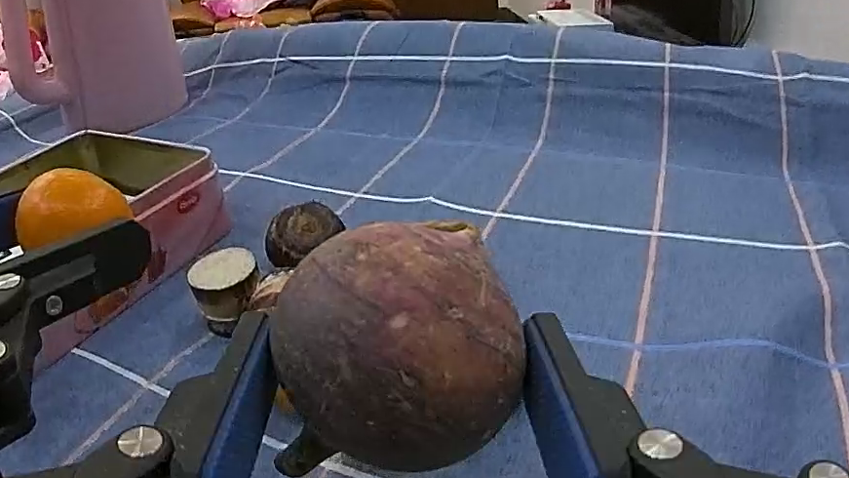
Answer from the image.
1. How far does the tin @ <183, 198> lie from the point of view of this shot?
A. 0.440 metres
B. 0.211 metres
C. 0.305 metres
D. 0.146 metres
C.
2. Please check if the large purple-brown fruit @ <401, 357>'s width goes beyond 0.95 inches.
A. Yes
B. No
A.
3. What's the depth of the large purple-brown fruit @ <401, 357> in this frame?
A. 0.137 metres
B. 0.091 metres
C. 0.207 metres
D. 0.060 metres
B.
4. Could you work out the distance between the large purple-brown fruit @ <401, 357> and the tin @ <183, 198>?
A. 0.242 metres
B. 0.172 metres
A.
